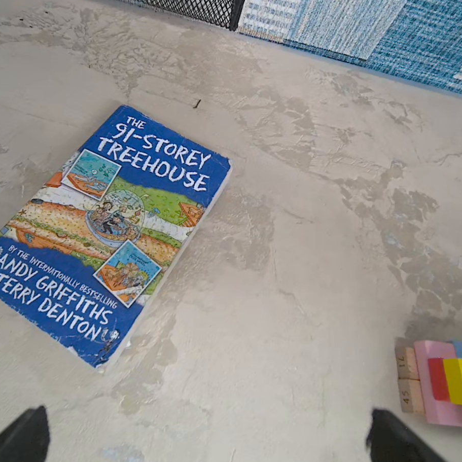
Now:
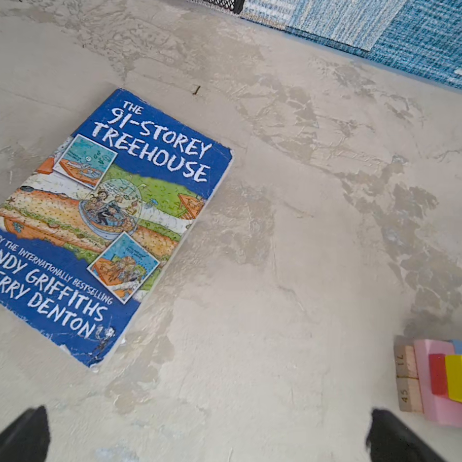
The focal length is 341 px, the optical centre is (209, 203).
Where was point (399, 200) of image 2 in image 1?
[399, 204]
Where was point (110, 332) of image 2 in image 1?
[115, 334]
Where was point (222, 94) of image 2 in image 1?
[222, 106]
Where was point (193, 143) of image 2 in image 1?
[193, 155]
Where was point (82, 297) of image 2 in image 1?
[89, 302]
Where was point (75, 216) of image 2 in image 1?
[82, 226]
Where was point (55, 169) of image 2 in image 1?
[63, 182]
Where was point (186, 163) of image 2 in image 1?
[186, 173]
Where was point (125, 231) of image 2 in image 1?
[128, 239]
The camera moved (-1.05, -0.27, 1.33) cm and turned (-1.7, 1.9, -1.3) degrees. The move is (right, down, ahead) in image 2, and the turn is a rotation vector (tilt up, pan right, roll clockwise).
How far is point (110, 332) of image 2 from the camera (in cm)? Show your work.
In image 1: (115, 334)
Lens distortion: small, but non-square pixels can throw off triangulation
Depth ≈ 23.0 cm
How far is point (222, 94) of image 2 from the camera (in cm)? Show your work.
In image 1: (222, 106)
Lens distortion: small, but non-square pixels can throw off triangulation
Depth ≈ 38.9 cm
